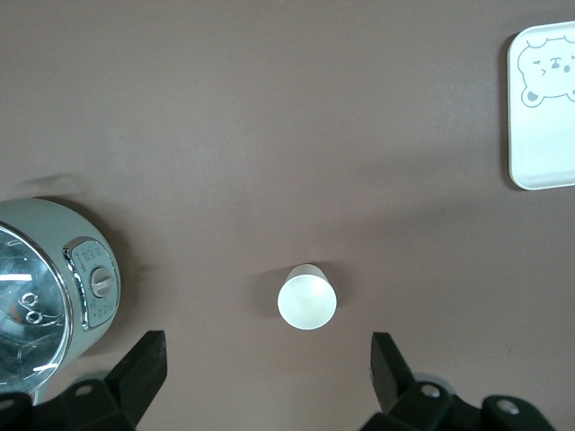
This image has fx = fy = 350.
Depth to the tray, please.
Answer:
476 mm
Determine the physical width of the white cup.
Answer:
75 mm
